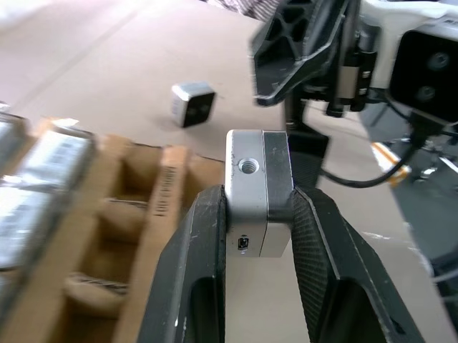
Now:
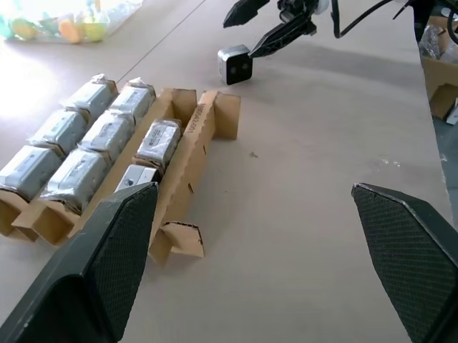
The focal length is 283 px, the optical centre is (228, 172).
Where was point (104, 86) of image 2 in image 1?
[6, 126]
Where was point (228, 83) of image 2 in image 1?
[184, 126]
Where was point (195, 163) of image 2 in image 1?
hidden
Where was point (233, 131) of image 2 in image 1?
hidden
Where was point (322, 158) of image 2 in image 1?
hidden
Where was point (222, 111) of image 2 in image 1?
[197, 178]
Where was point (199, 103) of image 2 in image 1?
[163, 163]
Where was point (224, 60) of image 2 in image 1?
[183, 99]
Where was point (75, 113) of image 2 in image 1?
out of view
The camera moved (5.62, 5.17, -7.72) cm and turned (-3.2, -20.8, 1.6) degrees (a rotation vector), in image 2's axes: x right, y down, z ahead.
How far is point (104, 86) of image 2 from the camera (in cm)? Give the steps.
In image 1: (6, 126)
Lens distortion: too large to triangulate
Depth by eye ≈ 27.7 cm
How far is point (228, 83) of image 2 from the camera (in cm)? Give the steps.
In image 1: (184, 126)
Lens distortion: small
Corrected for the turn = (184, 126) rotated by (3.2, 20.8, -1.6) degrees = (287, 109)
Disparity in x = 287 - 228 = 59 px
Pixels from centre = 287 - 228 = 59 px
Depth = (focal length * move right - pixels from centre * move ahead) / disparity = (283 * 5.62 - 59 * (-7.72)) / 59 = (1590.46 - (-455.48)) / 59 = 2045.94 / 59 = 34.7 cm
